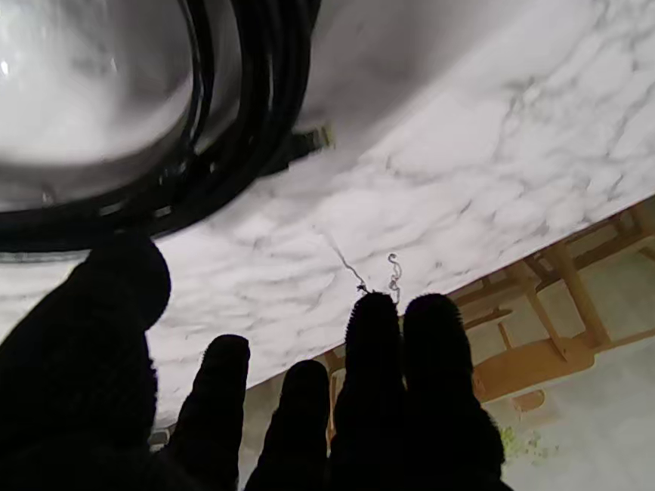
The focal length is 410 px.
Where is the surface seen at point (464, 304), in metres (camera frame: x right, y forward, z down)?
(0.220, 0.707, 0.099)

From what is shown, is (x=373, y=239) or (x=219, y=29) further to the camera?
(x=373, y=239)

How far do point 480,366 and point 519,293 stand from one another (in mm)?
128

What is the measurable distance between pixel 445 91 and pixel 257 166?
78mm

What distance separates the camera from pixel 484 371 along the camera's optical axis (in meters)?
0.637

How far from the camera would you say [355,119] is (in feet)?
0.517

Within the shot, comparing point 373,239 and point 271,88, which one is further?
point 373,239

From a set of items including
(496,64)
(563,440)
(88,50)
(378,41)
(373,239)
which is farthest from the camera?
(563,440)

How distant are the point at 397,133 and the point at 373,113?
19 millimetres

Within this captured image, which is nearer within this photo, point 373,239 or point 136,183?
point 136,183

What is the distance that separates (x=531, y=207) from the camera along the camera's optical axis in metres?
0.309

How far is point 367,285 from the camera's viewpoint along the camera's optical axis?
337mm

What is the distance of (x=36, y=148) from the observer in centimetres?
11.3

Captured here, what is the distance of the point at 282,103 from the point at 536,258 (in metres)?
0.661

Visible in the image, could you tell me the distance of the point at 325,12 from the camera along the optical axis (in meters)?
0.116

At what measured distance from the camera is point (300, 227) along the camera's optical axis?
21.4cm

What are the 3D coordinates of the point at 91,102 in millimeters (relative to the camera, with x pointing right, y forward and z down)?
(-65, 109, -40)

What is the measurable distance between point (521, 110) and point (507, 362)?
52.1cm

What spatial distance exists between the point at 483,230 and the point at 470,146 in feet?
0.407

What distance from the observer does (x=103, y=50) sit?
10.0 cm

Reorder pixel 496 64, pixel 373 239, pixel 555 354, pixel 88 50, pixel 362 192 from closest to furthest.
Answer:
pixel 88 50 → pixel 496 64 → pixel 362 192 → pixel 373 239 → pixel 555 354

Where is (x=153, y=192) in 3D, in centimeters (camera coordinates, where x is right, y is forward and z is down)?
(-6.1, 13.9, -1.9)

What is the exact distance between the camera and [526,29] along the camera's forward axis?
15.2cm
